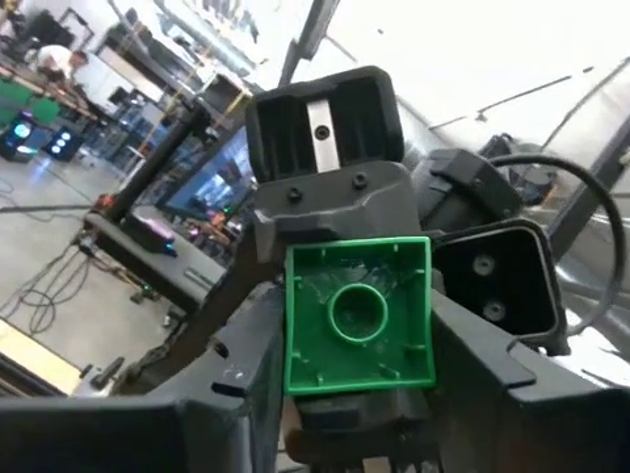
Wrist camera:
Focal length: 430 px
Query: At what distance from the camera does the block @ column 357, row 315 appear?
Result: approx. 0.10 m
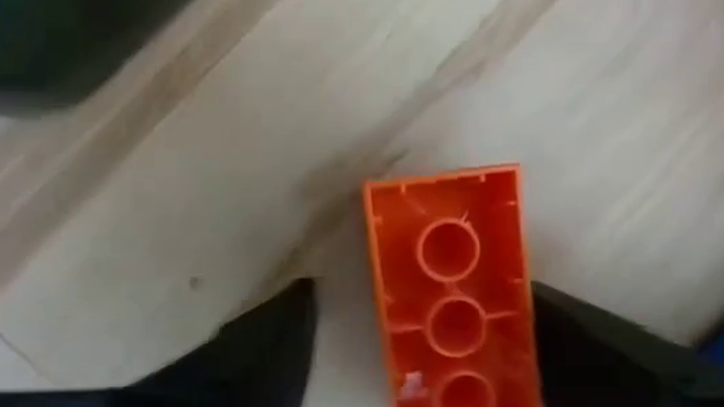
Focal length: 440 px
Query: At what distance from the camera does the orange block @ column 452, row 311 appear?
Result: approx. 0.08 m
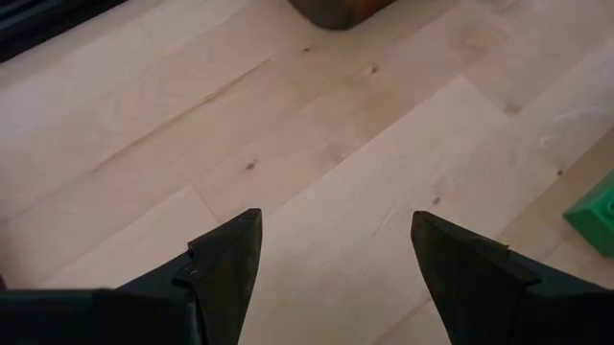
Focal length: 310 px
Query: At what distance from the camera does the green block @ column 594, row 213 appear?
Result: approx. 0.18 m
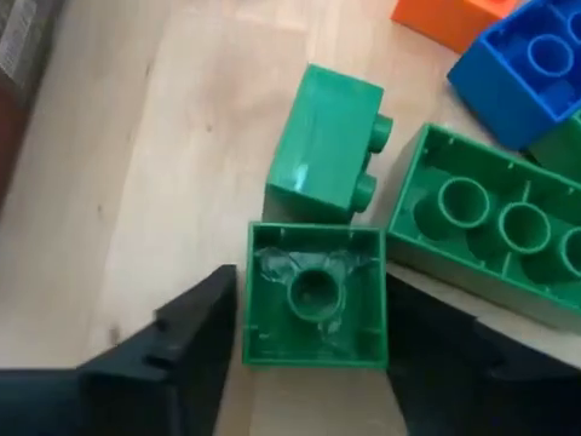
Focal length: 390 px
Query: At what distance from the camera does the small green block @ column 314, row 308 appear?
Result: approx. 0.09 m
